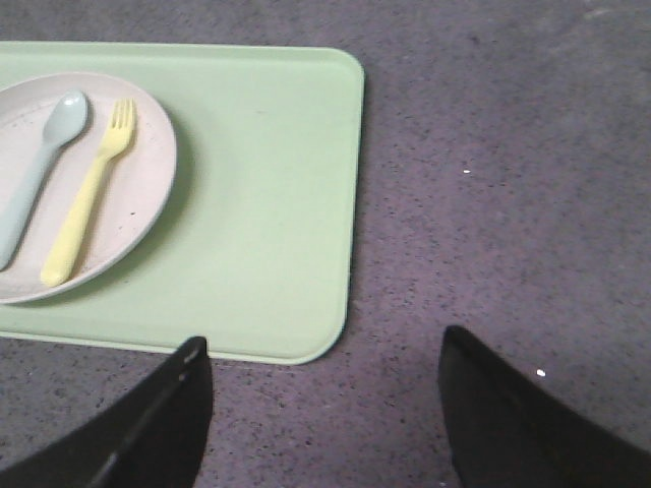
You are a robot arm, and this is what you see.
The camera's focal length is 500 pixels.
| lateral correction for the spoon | Left. |
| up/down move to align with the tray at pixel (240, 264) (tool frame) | Down 7.0 cm. |
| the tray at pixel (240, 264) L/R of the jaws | Left. |
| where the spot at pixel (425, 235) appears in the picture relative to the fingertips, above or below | Above. |
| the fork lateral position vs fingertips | Left 17.7 cm. |
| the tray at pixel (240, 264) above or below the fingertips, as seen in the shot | Above. |
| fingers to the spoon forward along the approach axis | 30.2 cm. |
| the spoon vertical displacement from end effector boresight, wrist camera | Up 1.2 cm. |
